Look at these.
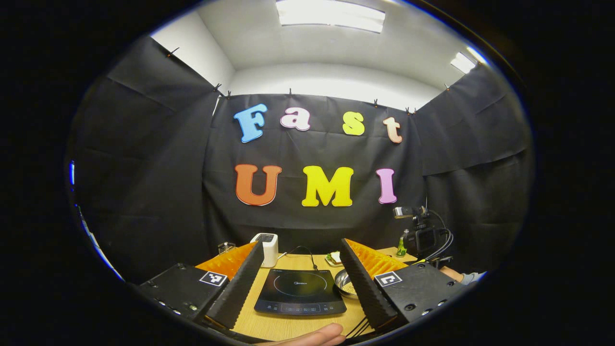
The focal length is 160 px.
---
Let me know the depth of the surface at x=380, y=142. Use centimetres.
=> 110.2 centimetres, roughly.
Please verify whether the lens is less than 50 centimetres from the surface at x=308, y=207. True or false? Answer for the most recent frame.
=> False
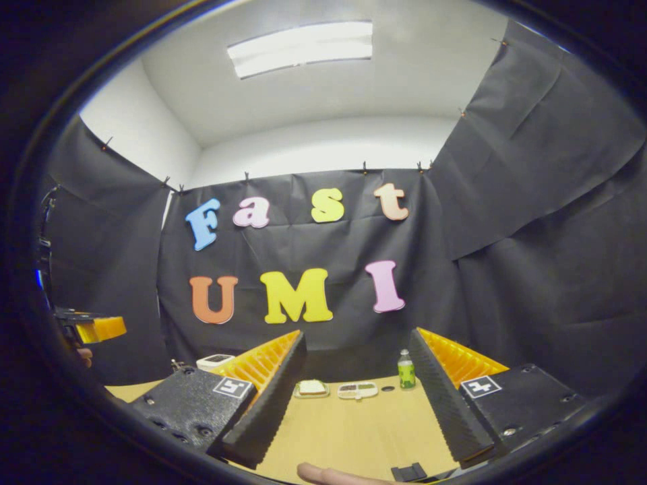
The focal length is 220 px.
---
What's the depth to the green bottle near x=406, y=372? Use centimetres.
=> Estimated at 61.1 centimetres.
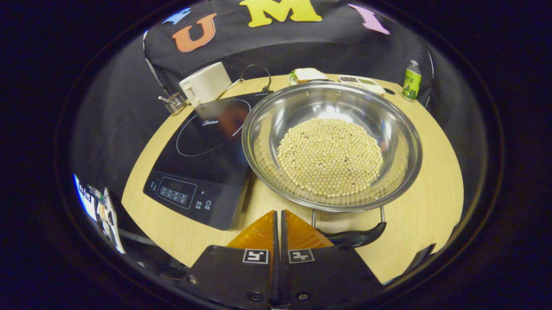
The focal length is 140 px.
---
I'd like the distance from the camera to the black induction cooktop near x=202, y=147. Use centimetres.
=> About 24.2 centimetres.
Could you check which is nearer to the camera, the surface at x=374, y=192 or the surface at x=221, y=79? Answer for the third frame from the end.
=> Looks like the surface at x=374, y=192.
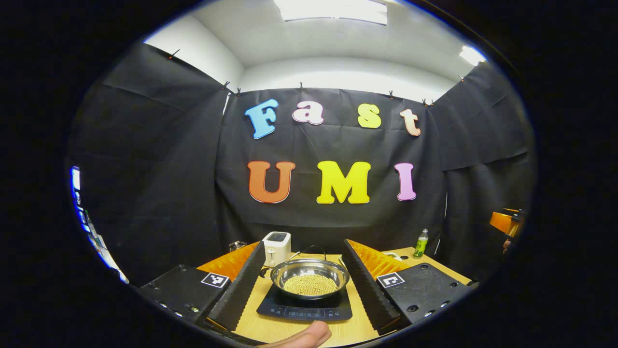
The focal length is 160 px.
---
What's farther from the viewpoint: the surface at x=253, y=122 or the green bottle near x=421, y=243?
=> I think the surface at x=253, y=122.
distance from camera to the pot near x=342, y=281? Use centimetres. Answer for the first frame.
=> About 43.1 centimetres from the camera.
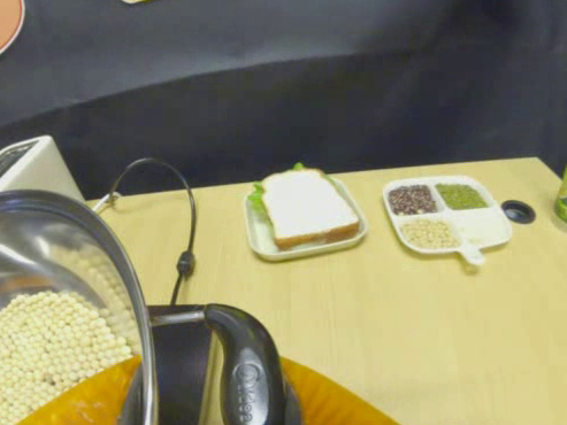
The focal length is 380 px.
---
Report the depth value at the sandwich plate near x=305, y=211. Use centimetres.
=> The sandwich plate near x=305, y=211 sits about 46.8 centimetres away.
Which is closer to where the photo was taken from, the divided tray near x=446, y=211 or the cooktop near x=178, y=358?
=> The cooktop is closer to the camera.
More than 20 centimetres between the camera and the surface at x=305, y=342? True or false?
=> True
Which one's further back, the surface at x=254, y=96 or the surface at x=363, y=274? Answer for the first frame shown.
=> I think the surface at x=254, y=96.
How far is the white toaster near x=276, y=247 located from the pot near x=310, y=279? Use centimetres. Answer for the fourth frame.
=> Straight line: 22.1 centimetres.
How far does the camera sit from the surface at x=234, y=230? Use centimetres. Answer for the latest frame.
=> Around 50.1 centimetres.
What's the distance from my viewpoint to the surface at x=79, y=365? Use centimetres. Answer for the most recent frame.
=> 16.9 centimetres or so.
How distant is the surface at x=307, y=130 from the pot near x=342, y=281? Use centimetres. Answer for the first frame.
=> Best guess: 105.5 centimetres.
